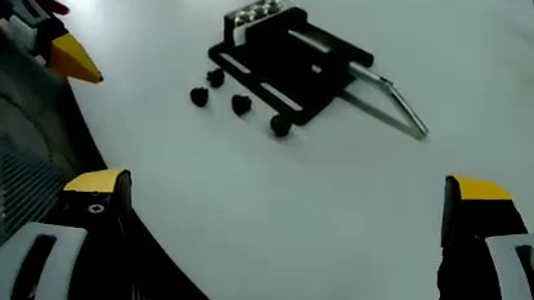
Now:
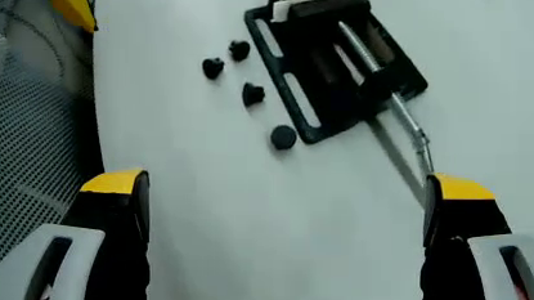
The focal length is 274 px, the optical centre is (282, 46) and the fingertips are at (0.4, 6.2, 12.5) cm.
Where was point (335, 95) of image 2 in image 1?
[305, 86]
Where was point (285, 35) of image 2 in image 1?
[248, 55]
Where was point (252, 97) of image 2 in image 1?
[242, 106]
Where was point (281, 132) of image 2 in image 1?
[276, 121]
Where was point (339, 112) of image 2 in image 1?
[314, 93]
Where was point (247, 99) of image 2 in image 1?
[238, 110]
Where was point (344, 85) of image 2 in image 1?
[308, 77]
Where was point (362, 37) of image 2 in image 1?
[310, 36]
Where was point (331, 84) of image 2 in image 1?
[298, 78]
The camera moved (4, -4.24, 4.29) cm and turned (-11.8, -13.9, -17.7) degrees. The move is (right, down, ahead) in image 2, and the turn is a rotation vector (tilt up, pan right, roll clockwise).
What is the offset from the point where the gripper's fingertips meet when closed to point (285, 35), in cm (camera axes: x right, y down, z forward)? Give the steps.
Match in image 1: (248, 55)
Lens distortion: small
Corrected for the turn = (248, 55) rotated by (11.8, 13.9, 17.7) degrees = (322, -2)
Parallax in x = 322 − 285 = 37 px
Pixels from centre = 322 − 282 = 40 px
Depth = (focal length × move right − pixels from centre × move ahead) ÷ parallax = (274 × 4 − 40 × 4.29) ÷ 37 = (1096 − 171.6) ÷ 37 = 924.4 ÷ 37 = 25.0 cm
Right of the camera = (x − centre x) × depth ÷ focal length = (285 − 282) × 25.0 ÷ 274 = 0.3 cm
Down from the camera = (y − centre y) × depth ÷ focal length = (35 − 46) × 25.0 ÷ 274 = -1.0 cm
From the fingertips = (right, down, depth) − fingertips = (0.3, -1.0, 25.0) − (0.4, 6.2, 12.5) = (-0.1, -7.2, 12.5) cm
Is that point where the fingertips would close? no
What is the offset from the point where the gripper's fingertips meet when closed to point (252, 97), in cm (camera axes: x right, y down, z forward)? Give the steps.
Match in image 1: (242, 106)
Lens distortion: small
Corrected for the turn = (242, 106) rotated by (11.8, 13.9, 17.7) degrees = (301, 45)
Parallax in y = 45 − 97 = -52 px
Pixels from centre = 45 − 46 = -1 px
Depth = (focal length × move down − pixels from centre × move ahead) ÷ parallax = (274 × (-4.24) − (-1) × 4.29) ÷ (-52) = (-1161.76 − (-4.29)) ÷ (-52) = -1157.47 ÷ (-52) = 22.3 cm
Right of the camera = (x − centre x) × depth ÷ focal length = (252 − 282) × 22.3 ÷ 274 = -2.4 cm
Down from the camera = (y − centre y) × depth ÷ focal length = (97 − 46) × 22.3 ÷ 274 = 4.2 cm
From the fingertips = (right, down, depth) − fingertips = (-2.4, 4.2, 22.3) − (0.4, 6.2, 12.5) = (-2.8, -2.0, 9.8) cm
Is that point where the fingertips would close? no
